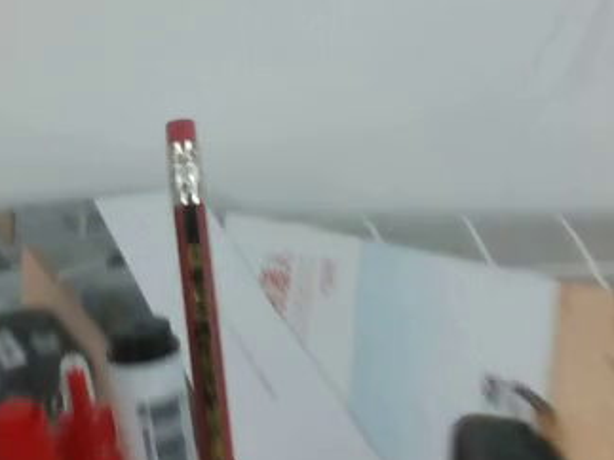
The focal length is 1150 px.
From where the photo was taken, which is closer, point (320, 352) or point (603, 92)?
point (320, 352)

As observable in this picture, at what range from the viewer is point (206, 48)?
1.501 ft

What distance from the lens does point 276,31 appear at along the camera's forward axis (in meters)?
0.460

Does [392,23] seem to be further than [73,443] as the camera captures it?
Yes

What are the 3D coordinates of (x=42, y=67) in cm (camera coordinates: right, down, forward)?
(-10.3, -6.4, 44.5)

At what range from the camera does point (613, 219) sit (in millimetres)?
578

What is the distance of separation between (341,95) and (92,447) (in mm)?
273

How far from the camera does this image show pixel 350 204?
1.746 feet

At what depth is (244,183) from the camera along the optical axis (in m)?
0.509

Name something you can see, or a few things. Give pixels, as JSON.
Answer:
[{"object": "pencil", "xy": [196, 360]}]

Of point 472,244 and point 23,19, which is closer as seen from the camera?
point 23,19

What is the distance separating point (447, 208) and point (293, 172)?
0.267ft

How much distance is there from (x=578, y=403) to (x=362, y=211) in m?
0.145

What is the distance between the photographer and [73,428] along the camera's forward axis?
243 millimetres

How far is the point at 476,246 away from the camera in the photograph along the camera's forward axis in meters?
0.539

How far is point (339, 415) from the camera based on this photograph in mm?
409

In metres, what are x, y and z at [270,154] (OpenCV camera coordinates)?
(-0.016, -0.033, 0.502)

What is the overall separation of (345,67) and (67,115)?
116mm
